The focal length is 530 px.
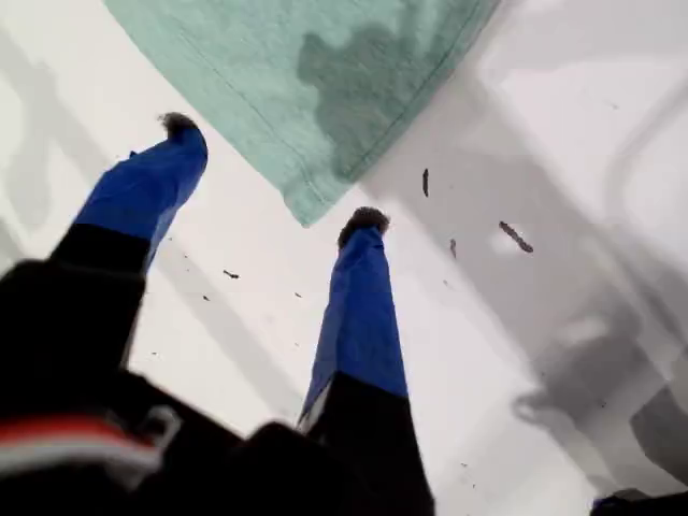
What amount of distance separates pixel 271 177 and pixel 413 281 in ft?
0.26

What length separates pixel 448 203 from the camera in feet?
0.66

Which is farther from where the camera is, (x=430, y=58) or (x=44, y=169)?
(x=44, y=169)

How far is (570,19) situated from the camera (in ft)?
0.52

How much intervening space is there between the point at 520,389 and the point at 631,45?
13.3 cm

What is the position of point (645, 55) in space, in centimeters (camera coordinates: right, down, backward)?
(8.6, -5.8, -15.1)

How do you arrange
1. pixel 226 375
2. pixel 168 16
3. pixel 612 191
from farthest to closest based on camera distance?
pixel 226 375 > pixel 168 16 > pixel 612 191

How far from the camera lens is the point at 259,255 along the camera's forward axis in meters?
0.27

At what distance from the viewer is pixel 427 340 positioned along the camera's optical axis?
0.23 metres

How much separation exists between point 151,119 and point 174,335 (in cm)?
13.9

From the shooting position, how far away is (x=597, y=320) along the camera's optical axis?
0.622ft

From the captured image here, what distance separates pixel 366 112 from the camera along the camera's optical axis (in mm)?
203

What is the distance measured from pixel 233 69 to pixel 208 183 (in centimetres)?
6.1

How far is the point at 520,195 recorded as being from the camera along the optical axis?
0.18m

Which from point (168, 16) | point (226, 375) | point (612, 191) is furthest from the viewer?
point (226, 375)

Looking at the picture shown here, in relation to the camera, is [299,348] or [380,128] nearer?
[380,128]

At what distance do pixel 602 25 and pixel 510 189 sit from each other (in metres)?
0.06

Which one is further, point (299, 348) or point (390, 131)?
point (299, 348)

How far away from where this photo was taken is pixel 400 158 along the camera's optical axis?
204mm

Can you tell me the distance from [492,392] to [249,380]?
0.490 feet

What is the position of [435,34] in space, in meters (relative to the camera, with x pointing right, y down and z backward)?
(0.032, -0.075, -0.178)

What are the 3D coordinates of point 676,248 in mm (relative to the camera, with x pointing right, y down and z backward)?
(105, -3, -166)

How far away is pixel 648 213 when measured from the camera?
16.7 cm
